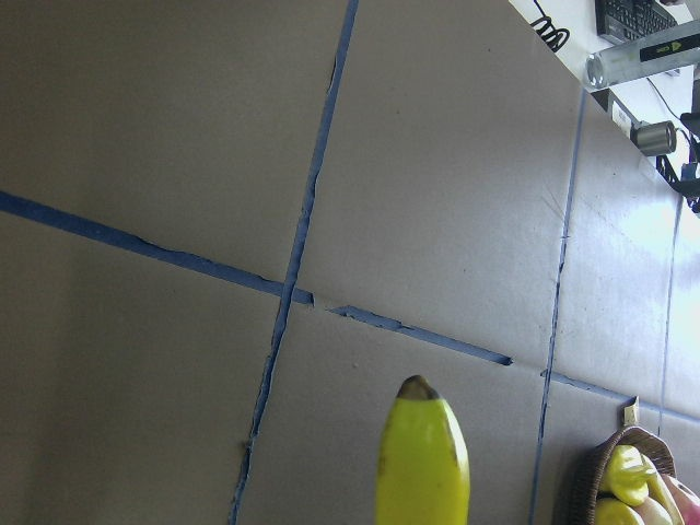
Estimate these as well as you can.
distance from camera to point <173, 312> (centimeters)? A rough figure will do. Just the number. 32
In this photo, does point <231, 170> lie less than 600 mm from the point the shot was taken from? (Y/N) Y.
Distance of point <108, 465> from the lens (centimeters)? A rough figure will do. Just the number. 29
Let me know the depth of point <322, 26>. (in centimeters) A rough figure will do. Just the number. 40
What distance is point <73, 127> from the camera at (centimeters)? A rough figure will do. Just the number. 28
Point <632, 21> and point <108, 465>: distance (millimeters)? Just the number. 1223
